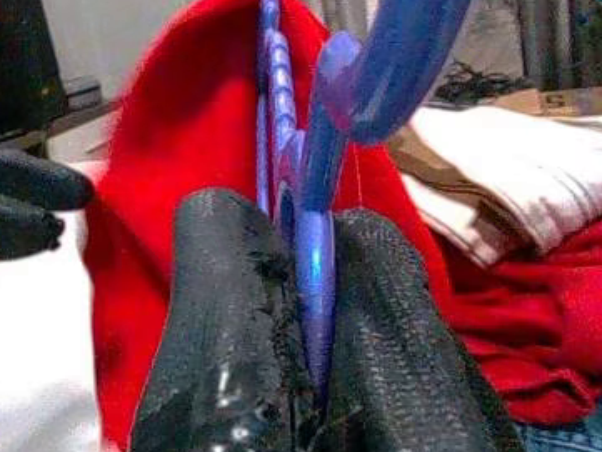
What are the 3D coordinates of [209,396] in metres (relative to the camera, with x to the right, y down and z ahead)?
(-0.008, 0.014, 0.058)

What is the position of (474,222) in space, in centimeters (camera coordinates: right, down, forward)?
(8.4, -0.2, 33.9)

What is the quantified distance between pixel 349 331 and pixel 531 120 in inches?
13.45

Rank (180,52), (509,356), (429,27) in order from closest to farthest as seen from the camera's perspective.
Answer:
1. (429,27)
2. (180,52)
3. (509,356)

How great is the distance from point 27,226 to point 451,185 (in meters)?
0.21

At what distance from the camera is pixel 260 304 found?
6.7 centimetres

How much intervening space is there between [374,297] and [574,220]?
0.30m

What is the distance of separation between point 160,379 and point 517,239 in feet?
1.03

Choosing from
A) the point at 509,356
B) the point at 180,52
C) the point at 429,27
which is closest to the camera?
the point at 429,27

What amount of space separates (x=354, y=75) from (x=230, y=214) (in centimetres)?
2.9

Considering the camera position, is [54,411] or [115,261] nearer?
[115,261]

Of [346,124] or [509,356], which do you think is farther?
[509,356]

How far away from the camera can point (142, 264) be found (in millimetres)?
271

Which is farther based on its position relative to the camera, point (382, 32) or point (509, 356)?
point (509, 356)

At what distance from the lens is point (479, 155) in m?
0.35

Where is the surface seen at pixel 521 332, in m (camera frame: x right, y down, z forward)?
(0.101, 0.049, 0.325)

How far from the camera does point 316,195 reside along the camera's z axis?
83 mm

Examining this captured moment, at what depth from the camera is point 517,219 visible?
0.34 metres

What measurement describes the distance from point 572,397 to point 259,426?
27.4 cm

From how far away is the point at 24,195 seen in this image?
27.2 cm

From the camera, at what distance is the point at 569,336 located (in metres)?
0.30

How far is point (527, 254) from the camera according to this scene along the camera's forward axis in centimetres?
35.5

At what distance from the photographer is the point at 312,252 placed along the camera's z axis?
7.9 centimetres
